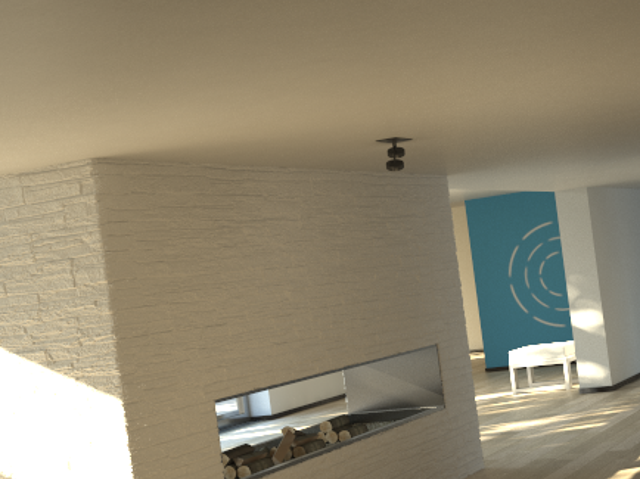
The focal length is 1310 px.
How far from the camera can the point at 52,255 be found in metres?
5.44

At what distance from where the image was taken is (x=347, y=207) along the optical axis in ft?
23.9

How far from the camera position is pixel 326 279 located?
6.96 m

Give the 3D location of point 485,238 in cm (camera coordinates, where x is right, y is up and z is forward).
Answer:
(209, 2, 1638)

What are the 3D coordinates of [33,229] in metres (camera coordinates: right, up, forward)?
(-1.17, 0.04, 5.48)

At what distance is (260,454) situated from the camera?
6700 millimetres

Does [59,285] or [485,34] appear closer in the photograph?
[485,34]

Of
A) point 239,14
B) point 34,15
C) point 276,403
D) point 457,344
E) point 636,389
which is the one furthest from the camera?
point 276,403

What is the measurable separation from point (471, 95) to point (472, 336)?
1602 cm

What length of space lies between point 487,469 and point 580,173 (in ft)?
9.04

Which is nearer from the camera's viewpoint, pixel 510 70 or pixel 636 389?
pixel 510 70

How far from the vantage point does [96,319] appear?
17.6 feet

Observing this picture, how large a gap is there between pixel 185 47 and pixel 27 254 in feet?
7.94

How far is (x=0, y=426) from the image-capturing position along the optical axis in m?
5.60

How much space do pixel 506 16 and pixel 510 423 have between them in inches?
305

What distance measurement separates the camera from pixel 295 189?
6.78 meters

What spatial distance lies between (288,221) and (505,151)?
4.68 feet

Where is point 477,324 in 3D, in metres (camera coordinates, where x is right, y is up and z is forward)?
(2.49, -1.35, 20.56)

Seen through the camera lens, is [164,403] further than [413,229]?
No

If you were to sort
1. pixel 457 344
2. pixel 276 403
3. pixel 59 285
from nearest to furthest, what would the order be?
pixel 59 285 → pixel 457 344 → pixel 276 403

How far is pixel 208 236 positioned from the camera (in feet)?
19.7

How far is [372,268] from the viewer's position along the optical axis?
24.5 ft

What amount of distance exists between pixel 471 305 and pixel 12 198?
15.6 metres
